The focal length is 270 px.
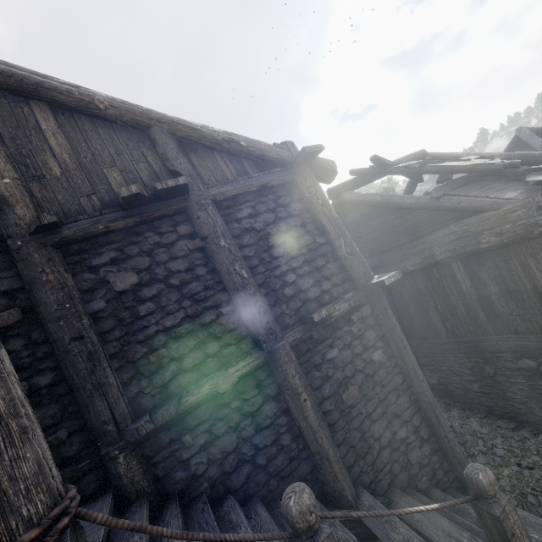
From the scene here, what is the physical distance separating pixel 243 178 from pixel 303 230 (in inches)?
60.8

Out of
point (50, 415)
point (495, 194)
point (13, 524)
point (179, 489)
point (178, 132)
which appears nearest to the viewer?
point (13, 524)

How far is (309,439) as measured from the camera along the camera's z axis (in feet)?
14.0

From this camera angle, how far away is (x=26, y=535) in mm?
1423

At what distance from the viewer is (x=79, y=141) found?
4.25 meters

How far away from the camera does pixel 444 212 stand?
22.7 ft

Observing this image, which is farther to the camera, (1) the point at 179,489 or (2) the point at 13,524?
(1) the point at 179,489

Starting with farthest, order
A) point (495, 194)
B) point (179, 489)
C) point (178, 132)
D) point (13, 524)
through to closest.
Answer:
point (495, 194), point (178, 132), point (179, 489), point (13, 524)

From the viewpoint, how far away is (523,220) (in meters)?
5.55

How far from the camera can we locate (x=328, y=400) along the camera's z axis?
4.64m

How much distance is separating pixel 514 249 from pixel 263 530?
6.92m

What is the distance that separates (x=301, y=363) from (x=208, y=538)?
2940 millimetres

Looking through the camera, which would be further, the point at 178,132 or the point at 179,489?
the point at 178,132

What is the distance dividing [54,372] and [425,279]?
8.49m

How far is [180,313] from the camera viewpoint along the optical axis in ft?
13.7

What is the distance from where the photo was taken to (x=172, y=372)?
3.90 meters

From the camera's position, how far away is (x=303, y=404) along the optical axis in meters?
4.31

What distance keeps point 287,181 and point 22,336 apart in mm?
4869

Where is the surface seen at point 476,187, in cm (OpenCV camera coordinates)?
(525, -213, 693)

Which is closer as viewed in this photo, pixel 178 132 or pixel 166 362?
pixel 166 362

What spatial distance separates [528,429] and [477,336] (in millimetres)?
2277

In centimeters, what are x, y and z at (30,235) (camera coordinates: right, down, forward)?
(-318, -46, 357)

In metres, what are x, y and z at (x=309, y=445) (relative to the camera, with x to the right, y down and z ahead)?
(0.61, 2.75, 4.28)
